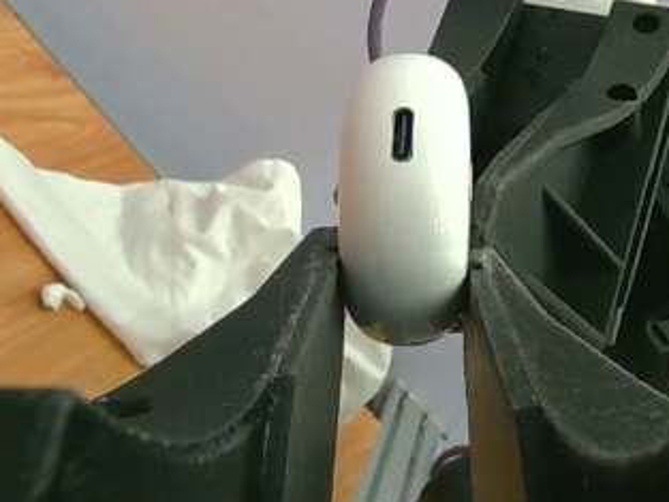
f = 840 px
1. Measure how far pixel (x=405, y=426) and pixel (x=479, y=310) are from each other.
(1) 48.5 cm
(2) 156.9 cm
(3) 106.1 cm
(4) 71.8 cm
4
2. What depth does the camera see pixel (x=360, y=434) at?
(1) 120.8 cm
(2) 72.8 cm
2
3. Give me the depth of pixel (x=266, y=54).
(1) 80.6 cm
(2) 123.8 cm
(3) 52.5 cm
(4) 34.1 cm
1
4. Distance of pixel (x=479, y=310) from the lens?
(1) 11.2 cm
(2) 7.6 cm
1
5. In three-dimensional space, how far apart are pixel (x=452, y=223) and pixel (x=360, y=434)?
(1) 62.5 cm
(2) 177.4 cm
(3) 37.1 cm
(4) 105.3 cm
1
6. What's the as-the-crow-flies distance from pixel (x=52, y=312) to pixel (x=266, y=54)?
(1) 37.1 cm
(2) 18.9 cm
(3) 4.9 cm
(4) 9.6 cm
1
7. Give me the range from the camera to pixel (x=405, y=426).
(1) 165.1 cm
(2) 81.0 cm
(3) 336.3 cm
2
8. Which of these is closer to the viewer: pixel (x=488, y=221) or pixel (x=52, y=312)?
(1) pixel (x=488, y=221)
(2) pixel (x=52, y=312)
1
